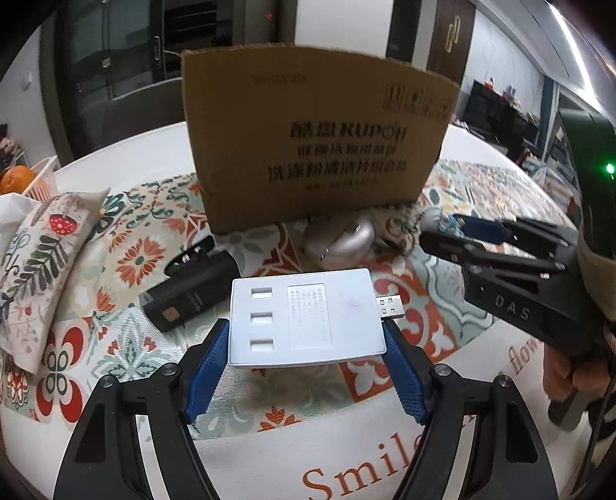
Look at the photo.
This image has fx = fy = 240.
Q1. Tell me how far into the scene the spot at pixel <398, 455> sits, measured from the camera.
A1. 9.7 centimetres

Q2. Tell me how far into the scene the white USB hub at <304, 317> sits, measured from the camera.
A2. 10.9 centimetres

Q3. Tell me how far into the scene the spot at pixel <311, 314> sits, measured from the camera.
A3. 11.0 centimetres

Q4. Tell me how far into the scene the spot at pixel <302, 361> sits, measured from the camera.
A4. 9.8 centimetres

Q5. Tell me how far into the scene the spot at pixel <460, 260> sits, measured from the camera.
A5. 12.5 centimetres

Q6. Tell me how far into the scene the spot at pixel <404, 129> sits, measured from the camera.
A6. 16.5 centimetres

